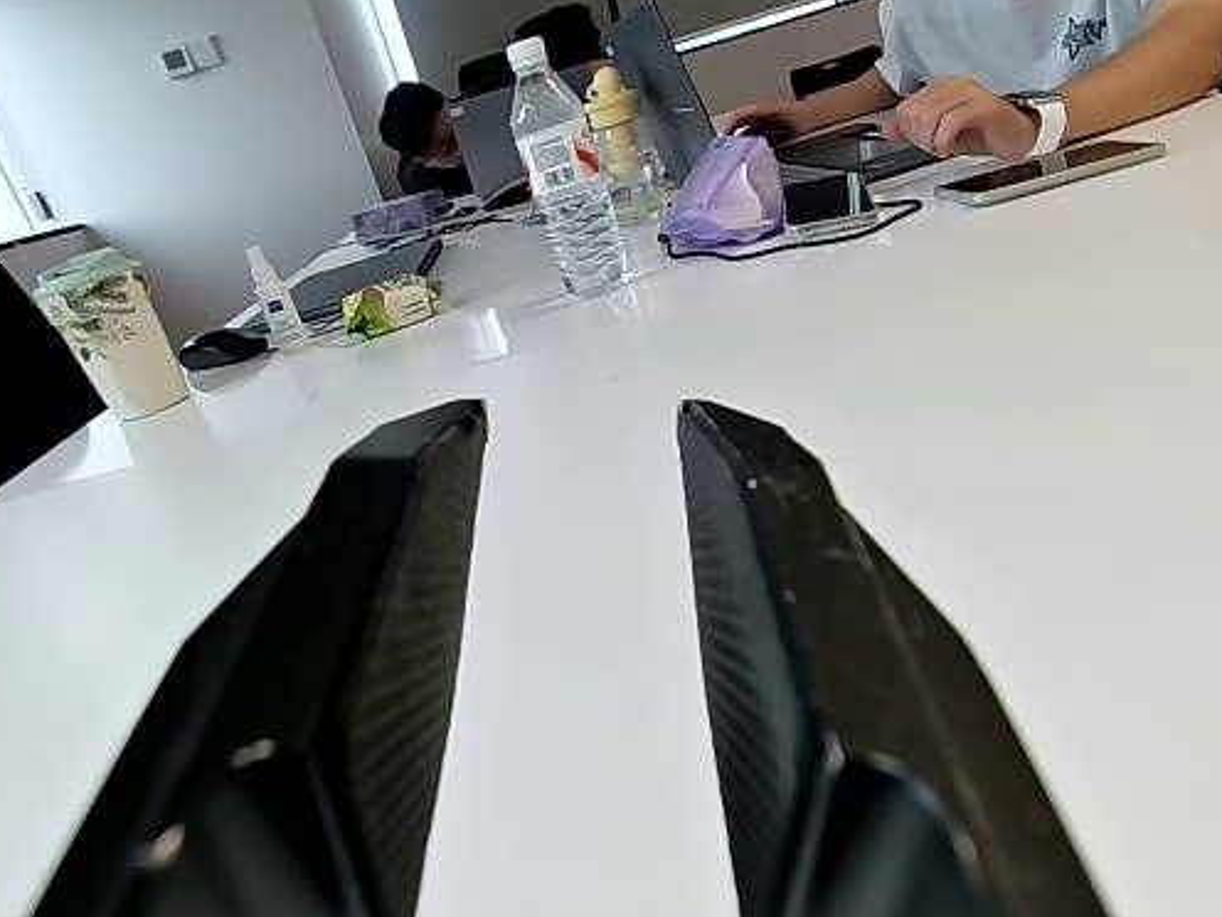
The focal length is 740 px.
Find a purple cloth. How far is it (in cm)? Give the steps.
Position in the image: (728, 193)
Edges: (673, 196), (782, 189)
Span in the image = √((782 - 673)² + (196 - 189)²) = 109 px
True span ≈ 11.2 cm
Distance from the camera = focal length × true span / span in the image = 740 × 11.2 / 109 = 76.0 cm
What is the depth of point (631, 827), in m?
0.20
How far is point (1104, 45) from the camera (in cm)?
89.7
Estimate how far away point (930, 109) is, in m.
0.69
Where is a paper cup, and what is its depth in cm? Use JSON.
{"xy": [112, 326], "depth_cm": 69.3}
